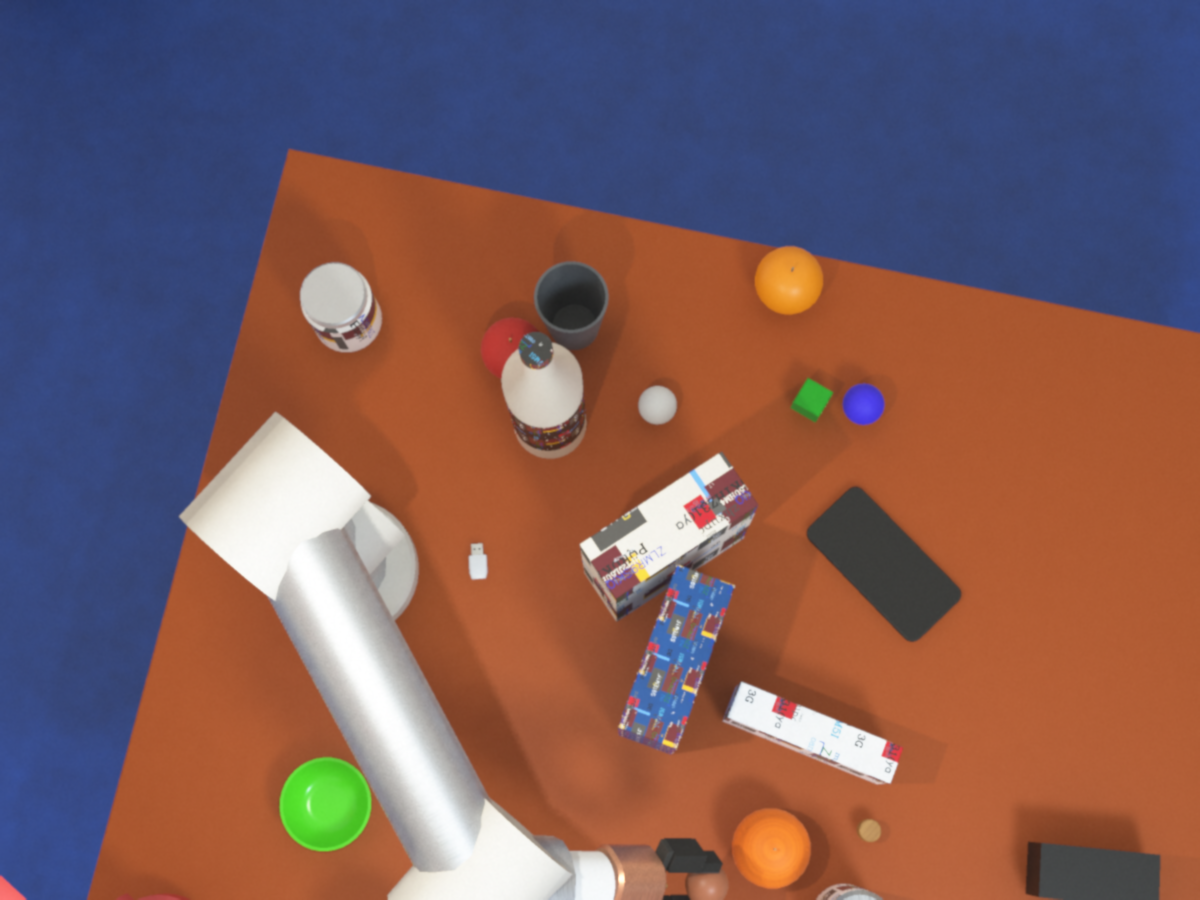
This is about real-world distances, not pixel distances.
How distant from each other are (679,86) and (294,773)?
1.445 metres

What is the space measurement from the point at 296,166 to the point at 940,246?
119.2 centimetres

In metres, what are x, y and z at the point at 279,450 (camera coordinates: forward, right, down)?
(1.353, -0.255, 0.000)

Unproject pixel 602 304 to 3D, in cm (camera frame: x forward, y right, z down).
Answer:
(172.6, 0.3, -14.8)

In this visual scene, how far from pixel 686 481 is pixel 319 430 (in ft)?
1.443

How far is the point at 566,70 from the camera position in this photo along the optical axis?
2732 millimetres

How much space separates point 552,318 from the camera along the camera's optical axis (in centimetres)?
179.4

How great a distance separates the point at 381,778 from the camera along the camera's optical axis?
4.536 ft

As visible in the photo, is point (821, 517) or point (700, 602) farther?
point (821, 517)

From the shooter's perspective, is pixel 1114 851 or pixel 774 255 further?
pixel 774 255

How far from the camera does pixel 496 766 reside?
171.0cm

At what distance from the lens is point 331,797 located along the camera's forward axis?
5.584 ft

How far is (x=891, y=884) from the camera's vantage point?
5.517 feet

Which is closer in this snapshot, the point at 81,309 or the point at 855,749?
the point at 855,749

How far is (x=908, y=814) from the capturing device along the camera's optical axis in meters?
1.695

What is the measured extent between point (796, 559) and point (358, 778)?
495 mm

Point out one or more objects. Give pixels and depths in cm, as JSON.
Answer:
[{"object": "box", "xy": [668, 535], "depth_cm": 154.7}, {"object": "cup", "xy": [571, 303], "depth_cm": 179.9}]

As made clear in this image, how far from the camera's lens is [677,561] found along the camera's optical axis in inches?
61.76
